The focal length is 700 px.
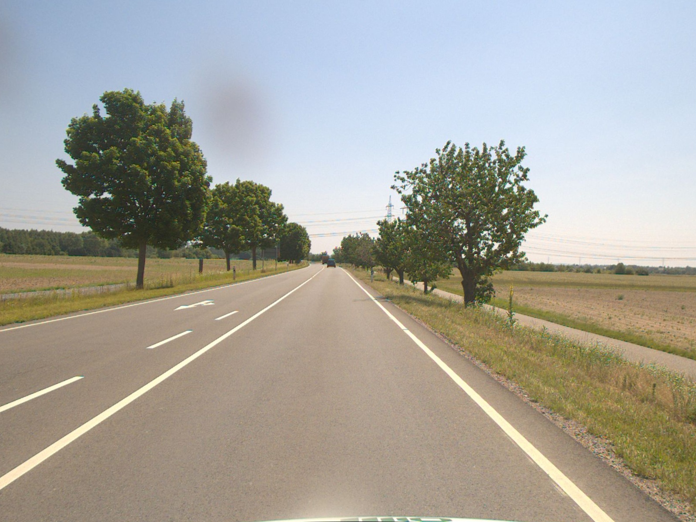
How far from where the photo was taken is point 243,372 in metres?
9.61

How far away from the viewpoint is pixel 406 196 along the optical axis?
31673mm

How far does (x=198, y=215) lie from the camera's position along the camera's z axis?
3666cm

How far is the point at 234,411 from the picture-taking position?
285 inches

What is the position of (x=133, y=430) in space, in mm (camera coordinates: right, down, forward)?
(-1920, 1450, 6323)

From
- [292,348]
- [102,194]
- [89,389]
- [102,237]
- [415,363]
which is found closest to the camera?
[89,389]

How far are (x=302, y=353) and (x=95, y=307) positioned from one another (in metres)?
12.1

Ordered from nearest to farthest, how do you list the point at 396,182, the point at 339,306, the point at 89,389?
the point at 89,389
the point at 339,306
the point at 396,182

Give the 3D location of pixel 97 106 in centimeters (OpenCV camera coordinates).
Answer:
(-1245, -732, 3511)

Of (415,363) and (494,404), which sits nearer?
(494,404)

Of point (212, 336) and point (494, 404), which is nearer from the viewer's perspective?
point (494, 404)

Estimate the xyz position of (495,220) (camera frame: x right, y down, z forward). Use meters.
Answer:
(5.87, -1.54, 27.87)

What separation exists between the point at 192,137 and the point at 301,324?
23.5m

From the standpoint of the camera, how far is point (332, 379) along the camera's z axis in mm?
9136

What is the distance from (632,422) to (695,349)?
20.0 metres

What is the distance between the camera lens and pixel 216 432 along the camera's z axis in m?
6.38

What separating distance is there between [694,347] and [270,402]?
21.9 meters

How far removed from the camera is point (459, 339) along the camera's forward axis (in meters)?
13.5

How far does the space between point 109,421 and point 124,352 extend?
199 inches

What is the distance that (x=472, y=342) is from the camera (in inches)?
514

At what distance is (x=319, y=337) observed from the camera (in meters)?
14.2

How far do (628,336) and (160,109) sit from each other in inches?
1004

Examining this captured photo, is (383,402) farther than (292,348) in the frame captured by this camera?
No
